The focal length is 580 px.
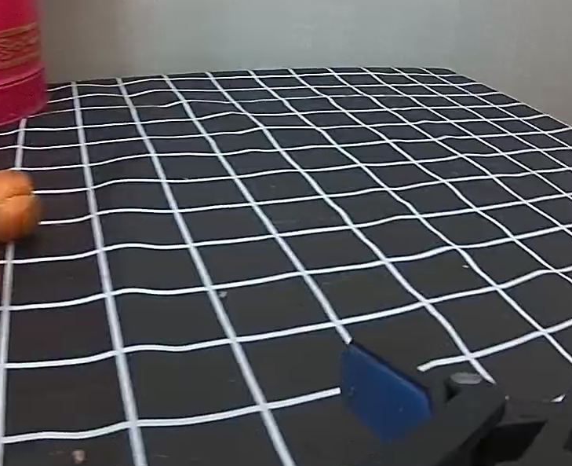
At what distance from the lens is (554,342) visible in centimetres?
24.5

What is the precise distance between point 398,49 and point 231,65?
22.1 centimetres

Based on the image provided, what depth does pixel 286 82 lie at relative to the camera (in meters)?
0.59

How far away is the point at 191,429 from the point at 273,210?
0.17 m

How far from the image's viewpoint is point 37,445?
0.556 feet

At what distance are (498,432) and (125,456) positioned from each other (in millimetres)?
129

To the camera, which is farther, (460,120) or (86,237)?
(460,120)

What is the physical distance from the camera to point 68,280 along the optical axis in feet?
0.84

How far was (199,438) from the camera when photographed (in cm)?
18.5

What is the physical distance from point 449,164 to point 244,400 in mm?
282

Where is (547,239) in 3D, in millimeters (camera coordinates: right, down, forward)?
(162, 5, 333)

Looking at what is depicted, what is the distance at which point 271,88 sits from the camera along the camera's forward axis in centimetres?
56.1

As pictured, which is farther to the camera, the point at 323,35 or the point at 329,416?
the point at 323,35

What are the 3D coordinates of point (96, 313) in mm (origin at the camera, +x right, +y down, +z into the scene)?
(-79, 35, 236)

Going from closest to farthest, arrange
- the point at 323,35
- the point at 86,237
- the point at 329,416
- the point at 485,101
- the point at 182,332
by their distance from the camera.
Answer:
the point at 329,416 → the point at 182,332 → the point at 86,237 → the point at 485,101 → the point at 323,35

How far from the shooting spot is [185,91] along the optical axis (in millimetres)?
530

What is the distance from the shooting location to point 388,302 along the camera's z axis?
26.5 centimetres

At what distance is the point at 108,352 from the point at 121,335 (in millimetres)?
12

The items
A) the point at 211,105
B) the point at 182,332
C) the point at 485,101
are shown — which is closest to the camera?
the point at 182,332

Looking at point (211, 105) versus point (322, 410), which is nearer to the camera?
point (322, 410)

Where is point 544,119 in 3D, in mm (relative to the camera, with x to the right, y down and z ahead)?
(273, -110, 555)

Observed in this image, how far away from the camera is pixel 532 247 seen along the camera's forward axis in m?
0.32

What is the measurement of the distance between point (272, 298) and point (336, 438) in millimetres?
84
